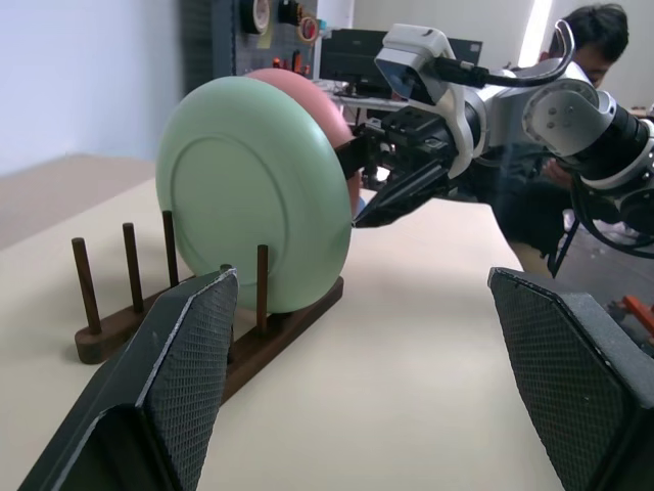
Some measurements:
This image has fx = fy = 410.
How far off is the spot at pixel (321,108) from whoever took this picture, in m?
0.315 meters
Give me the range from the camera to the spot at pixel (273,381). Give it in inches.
11.7 inches
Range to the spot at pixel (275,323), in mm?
337 millimeters
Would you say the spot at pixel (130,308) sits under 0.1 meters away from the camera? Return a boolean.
false
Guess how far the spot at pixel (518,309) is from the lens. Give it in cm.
8.8 centimeters
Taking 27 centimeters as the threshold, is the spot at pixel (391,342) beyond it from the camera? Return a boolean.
true
